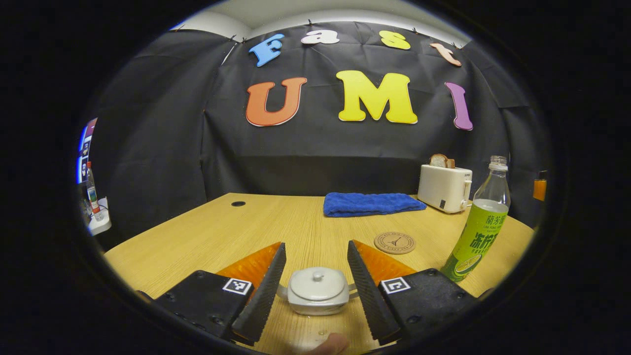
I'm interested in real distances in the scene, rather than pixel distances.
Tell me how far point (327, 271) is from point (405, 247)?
0.20 m

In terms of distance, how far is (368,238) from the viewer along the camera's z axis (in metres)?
0.29

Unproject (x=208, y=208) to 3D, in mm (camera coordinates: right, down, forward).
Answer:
(-366, 107, 446)

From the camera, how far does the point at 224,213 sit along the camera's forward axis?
0.41 meters

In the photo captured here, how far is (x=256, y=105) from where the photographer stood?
2.096ft

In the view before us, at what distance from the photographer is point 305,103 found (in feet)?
1.95

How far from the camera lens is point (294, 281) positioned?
0.320 feet

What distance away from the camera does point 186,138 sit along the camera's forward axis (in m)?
0.58

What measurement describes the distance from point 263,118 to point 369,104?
459 mm

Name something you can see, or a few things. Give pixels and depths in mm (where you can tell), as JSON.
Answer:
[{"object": "little white teapot", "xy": [318, 291], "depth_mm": 88}, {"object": "wooden table", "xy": [296, 232], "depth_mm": 324}, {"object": "blue towel", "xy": [372, 203], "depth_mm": 425}, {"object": "white toaster", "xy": [444, 188], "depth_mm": 354}, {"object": "water bottle", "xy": [480, 229]}, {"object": "round coaster", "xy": [394, 242], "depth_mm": 251}]

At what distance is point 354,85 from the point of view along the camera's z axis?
544 mm

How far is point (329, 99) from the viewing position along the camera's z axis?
0.57 metres

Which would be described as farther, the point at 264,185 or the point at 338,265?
the point at 264,185

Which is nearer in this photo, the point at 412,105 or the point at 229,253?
the point at 229,253

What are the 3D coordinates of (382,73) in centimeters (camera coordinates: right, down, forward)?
(31.3, -56.5, 51.3)

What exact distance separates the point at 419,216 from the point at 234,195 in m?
0.70

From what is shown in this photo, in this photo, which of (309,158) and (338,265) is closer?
(338,265)

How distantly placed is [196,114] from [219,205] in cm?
61.4
